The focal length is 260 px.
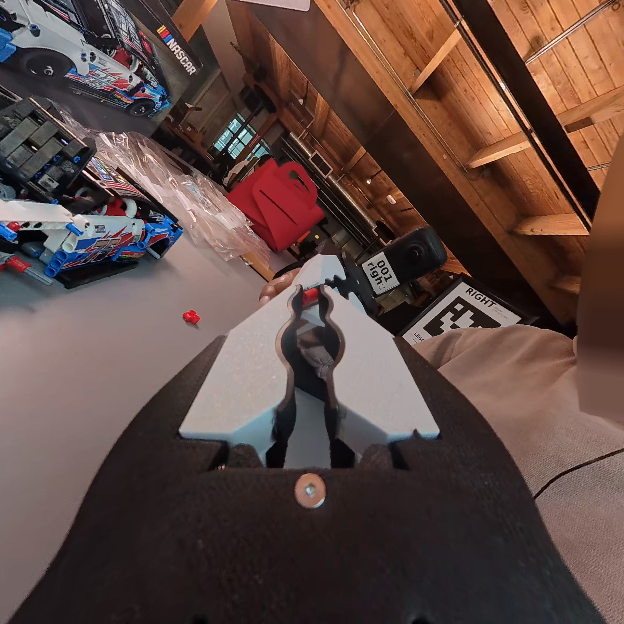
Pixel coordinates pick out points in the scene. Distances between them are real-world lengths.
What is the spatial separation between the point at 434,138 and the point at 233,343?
4.53m

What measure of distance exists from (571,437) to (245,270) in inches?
24.03

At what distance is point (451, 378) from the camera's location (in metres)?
0.34

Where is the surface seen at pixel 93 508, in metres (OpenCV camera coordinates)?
(-0.042, 0.038, 0.051)

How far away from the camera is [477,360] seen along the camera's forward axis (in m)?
0.34

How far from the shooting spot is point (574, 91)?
2.33 metres

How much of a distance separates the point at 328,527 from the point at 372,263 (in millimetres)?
266

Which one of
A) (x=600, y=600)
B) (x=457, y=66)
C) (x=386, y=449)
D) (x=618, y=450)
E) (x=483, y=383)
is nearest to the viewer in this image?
(x=386, y=449)

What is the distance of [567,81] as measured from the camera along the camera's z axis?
229.6 cm

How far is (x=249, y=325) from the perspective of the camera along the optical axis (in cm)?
10.1

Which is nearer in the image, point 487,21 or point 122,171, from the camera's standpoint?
point 122,171

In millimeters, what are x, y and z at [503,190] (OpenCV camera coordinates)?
(2801, -1778, 3834)

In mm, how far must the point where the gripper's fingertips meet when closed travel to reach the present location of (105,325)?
164

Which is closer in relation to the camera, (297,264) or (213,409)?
(213,409)

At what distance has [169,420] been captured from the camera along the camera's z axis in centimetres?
6.7

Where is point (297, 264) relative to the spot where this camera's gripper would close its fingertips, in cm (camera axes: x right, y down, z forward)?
(-1.3, -2.8, 8.1)

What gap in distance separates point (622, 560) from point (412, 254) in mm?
243

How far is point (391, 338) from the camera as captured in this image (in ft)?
0.31

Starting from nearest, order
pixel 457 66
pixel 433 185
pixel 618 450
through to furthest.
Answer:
pixel 618 450 < pixel 457 66 < pixel 433 185

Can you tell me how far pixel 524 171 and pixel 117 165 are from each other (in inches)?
174.82

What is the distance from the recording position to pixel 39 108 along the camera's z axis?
6.70 inches

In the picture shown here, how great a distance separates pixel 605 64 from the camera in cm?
205.0

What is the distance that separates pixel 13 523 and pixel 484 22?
11.046 ft

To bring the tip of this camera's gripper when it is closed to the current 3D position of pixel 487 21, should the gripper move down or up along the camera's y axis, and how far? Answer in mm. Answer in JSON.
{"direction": "up", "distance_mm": 2241}

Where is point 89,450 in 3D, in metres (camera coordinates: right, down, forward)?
(-0.112, 0.069, 0.131)

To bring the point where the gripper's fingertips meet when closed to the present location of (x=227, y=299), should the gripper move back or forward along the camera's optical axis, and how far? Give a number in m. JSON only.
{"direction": "forward", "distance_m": 0.264}

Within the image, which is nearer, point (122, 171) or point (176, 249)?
point (122, 171)
